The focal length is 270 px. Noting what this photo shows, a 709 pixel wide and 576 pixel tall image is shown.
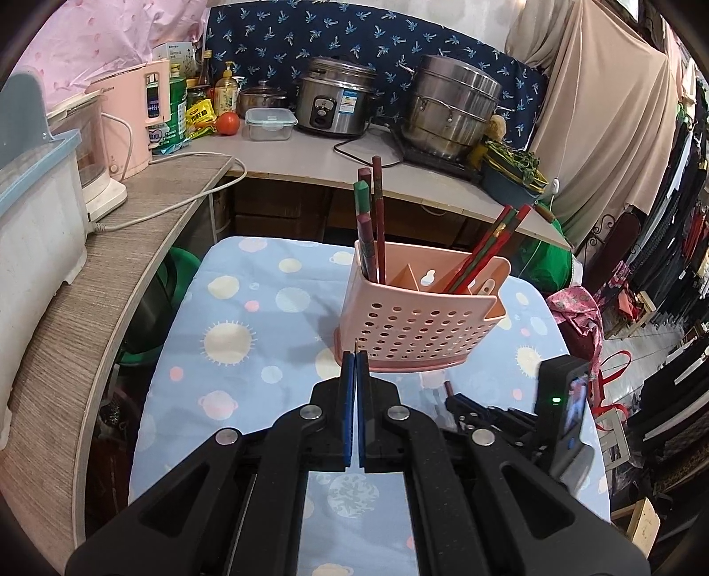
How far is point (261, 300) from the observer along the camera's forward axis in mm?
359

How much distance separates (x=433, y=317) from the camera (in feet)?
0.82

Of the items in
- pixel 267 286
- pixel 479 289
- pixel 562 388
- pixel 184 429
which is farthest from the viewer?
pixel 267 286

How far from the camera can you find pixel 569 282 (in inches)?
36.20

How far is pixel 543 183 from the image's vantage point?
2.146 ft

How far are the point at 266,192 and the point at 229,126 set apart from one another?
0.26m

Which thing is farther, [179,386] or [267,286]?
[267,286]

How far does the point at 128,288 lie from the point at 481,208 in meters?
0.79

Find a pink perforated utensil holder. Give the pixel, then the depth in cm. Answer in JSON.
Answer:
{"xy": [421, 318], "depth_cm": 25.0}

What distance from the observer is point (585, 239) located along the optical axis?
1.04 m

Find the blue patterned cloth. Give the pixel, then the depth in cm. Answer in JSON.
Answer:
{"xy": [248, 336], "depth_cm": 31.6}

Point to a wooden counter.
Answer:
(111, 274)

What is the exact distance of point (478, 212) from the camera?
2.137 feet

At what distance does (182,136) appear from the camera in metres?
0.54

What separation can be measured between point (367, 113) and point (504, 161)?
0.47 meters

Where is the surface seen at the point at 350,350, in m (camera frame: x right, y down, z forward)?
(-0.005, 0.070, 0.299)

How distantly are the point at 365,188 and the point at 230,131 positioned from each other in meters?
0.76

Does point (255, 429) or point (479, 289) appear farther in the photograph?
point (479, 289)

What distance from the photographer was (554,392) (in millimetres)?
144

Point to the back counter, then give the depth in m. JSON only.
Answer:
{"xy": [333, 158], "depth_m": 0.655}

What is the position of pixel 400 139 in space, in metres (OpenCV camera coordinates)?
(0.149, -0.482, 0.787)
